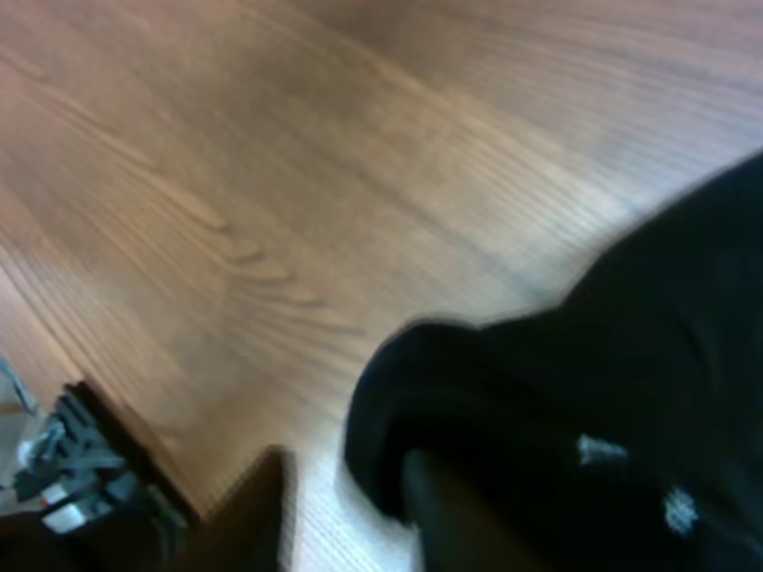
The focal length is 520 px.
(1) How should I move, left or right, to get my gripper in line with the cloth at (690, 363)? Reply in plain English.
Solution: My answer: right.
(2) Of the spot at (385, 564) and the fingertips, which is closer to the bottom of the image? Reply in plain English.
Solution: The spot at (385, 564) is nearer the bottom of the image than the fingertips.
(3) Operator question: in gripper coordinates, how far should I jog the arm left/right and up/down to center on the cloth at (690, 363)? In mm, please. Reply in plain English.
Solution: Go 177 mm to the right and 77 mm down.
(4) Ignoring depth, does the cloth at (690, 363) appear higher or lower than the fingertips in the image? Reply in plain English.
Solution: In the image, the cloth at (690, 363) appears higher than the fingertips.
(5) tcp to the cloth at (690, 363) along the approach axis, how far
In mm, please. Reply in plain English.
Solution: Something like 155 mm.
